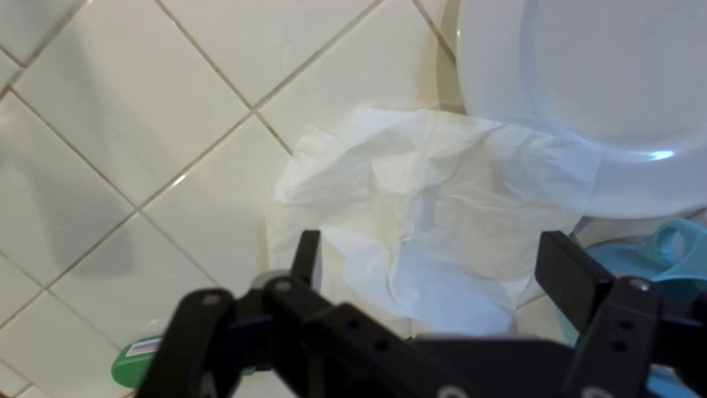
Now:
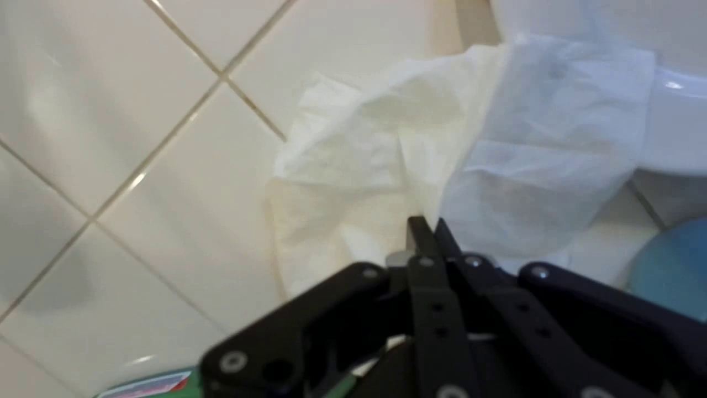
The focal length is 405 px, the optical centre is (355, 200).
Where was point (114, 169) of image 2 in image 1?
[159, 172]
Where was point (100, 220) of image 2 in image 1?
[144, 210]
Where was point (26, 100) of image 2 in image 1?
[94, 114]
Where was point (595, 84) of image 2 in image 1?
[532, 146]
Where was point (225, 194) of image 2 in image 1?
[247, 198]
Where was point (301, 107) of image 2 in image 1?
[313, 138]
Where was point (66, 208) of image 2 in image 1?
[117, 199]
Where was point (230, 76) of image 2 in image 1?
[258, 110]
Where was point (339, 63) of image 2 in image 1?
[344, 108]
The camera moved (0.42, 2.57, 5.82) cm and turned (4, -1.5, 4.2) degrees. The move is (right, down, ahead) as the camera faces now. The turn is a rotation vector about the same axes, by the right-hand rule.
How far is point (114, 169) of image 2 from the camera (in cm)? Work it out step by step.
Same point in image 1: (159, 172)
Lens distortion: small
Without the rotation = (159, 172) rotated by (-4, 1.5, -4.2) degrees = (172, 214)
Parallax in x = 172 - 114 = 58 px
Pixels from centre = 172 - 355 = -183 px
Depth = (focal length * move right - pixels from centre * move ahead) / parallax = (405 * 0.42 - (-183) * 5.82) / 58 = (170.1 - (-1065.06)) / 58 = 1235.16 / 58 = 21.3 cm
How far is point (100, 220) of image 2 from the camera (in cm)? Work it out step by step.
Same point in image 1: (144, 210)
Lens distortion: small
Without the rotation = (144, 210) rotated by (-4, 1.5, -4.2) degrees = (159, 253)
Parallax in x = 159 - 100 = 59 px
Pixels from centre = 159 - 355 = -196 px
Depth = (focal length * move right - pixels from centre * move ahead) / parallax = (405 * 0.42 - (-196) * 5.82) / 59 = (170.1 - (-1140.72)) / 59 = 1310.82 / 59 = 22.2 cm
